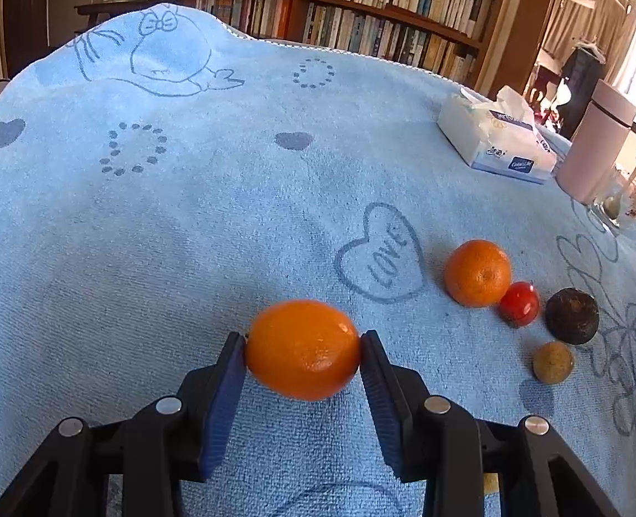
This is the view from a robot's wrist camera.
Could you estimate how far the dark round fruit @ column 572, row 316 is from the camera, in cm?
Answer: The dark round fruit @ column 572, row 316 sits about 17.6 cm away.
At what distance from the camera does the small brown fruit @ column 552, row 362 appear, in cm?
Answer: Estimated at 15.0 cm.
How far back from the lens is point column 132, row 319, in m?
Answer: Looks like 0.136 m.
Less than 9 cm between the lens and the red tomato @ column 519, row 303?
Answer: no
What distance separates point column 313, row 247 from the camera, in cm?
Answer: 19.0 cm or so.
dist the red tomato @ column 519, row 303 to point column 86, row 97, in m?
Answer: ~0.329 m
